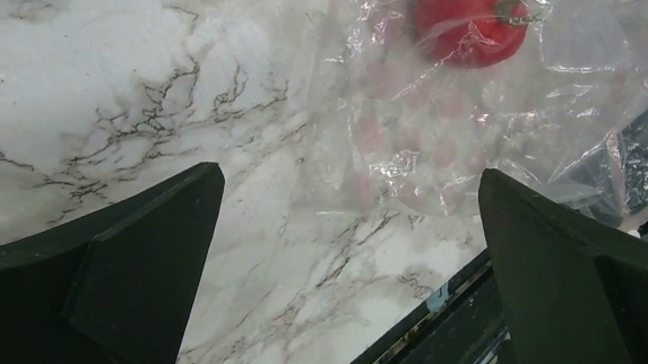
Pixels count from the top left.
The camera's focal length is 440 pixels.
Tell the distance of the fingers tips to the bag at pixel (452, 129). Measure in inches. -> 9.2 in
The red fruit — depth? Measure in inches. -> 11.4 in
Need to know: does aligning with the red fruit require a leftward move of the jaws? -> no
